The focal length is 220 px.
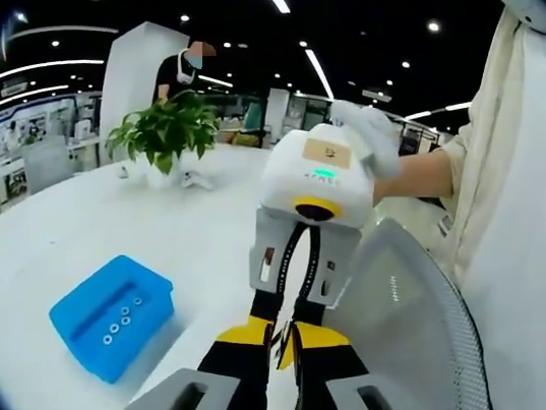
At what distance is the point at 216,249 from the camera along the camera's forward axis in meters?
0.416

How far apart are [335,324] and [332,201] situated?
0.835 ft

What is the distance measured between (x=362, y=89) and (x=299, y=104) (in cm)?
157.7

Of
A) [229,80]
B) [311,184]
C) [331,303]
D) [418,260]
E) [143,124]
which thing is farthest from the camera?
[229,80]

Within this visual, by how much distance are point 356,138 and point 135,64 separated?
3.077 m

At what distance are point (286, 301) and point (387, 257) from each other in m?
0.170

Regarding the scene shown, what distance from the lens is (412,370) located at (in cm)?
12.7

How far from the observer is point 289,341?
140 millimetres

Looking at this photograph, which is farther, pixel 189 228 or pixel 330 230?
pixel 189 228

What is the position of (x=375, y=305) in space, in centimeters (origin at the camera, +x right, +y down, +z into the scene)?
(13.6, 13.3, 23.9)

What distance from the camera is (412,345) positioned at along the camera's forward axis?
15.1cm

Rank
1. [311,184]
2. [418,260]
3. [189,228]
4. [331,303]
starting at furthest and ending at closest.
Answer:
[189,228] > [418,260] > [331,303] > [311,184]

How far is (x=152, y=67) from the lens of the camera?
2.118 metres

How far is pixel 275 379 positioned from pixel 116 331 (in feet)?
0.711

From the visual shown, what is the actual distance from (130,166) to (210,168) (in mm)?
427

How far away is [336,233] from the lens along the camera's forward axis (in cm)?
15.5

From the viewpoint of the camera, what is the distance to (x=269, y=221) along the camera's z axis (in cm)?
16.3

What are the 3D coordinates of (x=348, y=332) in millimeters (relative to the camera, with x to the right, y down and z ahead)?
(102, 174, 244)

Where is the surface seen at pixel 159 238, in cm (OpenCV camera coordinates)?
(-24.7, 6.9, 41.5)

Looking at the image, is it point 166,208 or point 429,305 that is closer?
point 429,305

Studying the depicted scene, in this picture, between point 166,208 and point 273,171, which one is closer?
point 273,171

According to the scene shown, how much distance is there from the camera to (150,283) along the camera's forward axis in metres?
0.259

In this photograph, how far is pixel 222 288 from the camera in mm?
320
